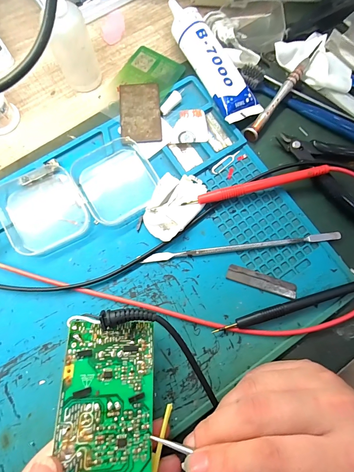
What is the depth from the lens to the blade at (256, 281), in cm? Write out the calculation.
Opposite edges: (227, 270), (296, 293)
True span across the line of sight ≈ 6.0 cm
Span in pixels = √((296 − 227)² + (293 − 270)²) = 73 px
Focal length ≈ 260 px
Distance = focal length × true span ÷ span in pixels = 260 × 6.0 ÷ 73 = 21.4 cm
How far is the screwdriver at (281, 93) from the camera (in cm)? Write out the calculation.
Opposite edges: (321, 42), (245, 136)
True span across the line of sight ≈ 11.4 cm
Span in pixels = √((321 − 245)² + (136 − 42)²) = 121 px
Distance = focal length × true span ÷ span in pixels = 260 × 11.4 ÷ 121 = 24.5 cm
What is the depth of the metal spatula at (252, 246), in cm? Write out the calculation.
Opposite edges: (145, 258), (341, 235)
True span across the line of sight ≈ 16.6 cm
Span in pixels = √((341 − 145)² + (258 − 235)²) = 197 px
Distance = focal length × true span ÷ span in pixels = 260 × 16.6 ÷ 197 = 21.9 cm
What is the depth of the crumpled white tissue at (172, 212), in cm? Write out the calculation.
Opposite edges: (192, 175), (156, 238)
True span across the line of sight ≈ 6.2 cm
Span in pixels = √((192 − 156)² + (238 − 175)²) = 73 px
Distance = focal length × true span ÷ span in pixels = 260 × 6.2 ÷ 73 = 22.1 cm
